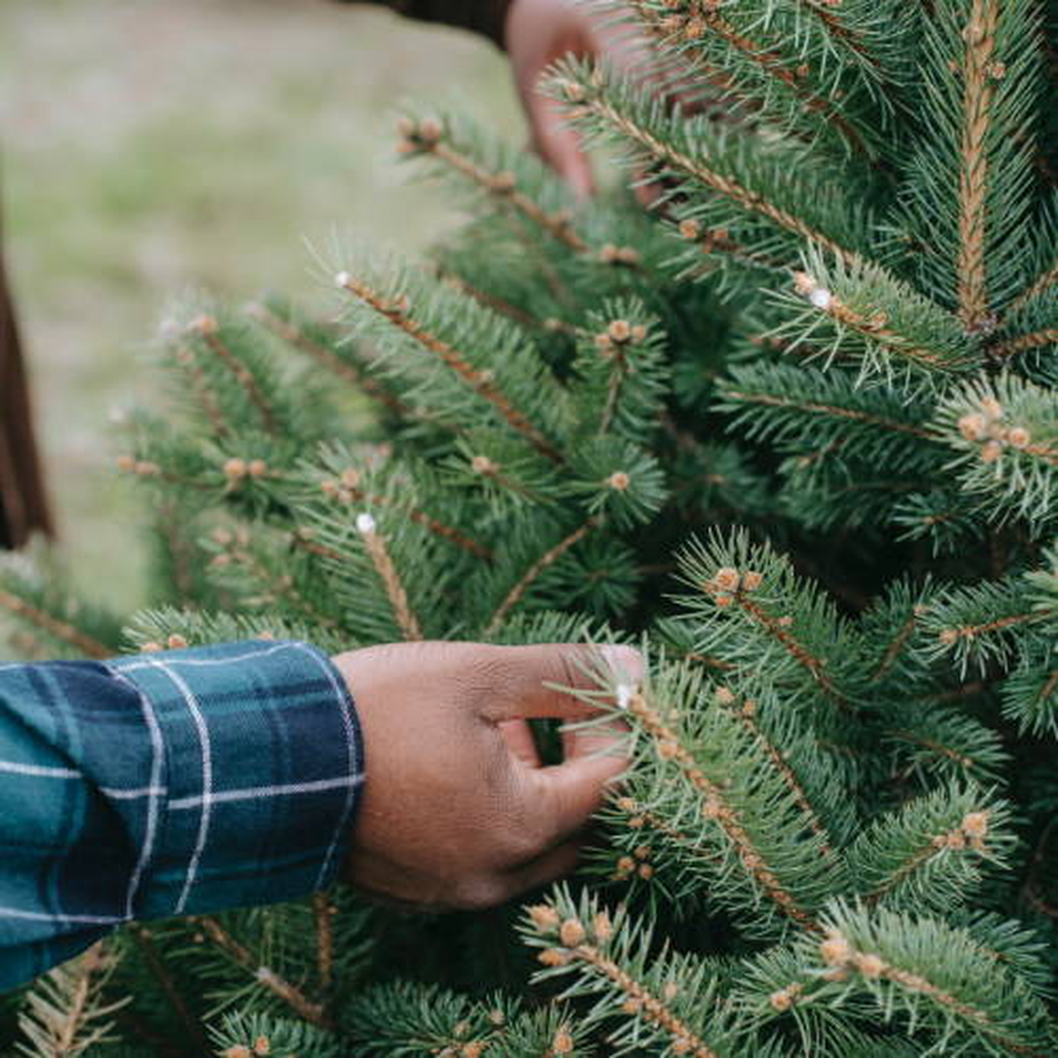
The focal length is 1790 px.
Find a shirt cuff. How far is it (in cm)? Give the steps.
Position in the image: (242, 775)
Edge pixels: (221, 908), (263, 642)
Apparent span = √((263 − 221)² + (908 − 642)²) = 269 px
Physical span ≈ 11.0 cm
Distance = focal length × physical span ÷ apparent span = 1790 × 11.0 ÷ 269 = 73.2 cm
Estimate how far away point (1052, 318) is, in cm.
71.9
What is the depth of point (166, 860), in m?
0.721
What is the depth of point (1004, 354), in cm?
73.7
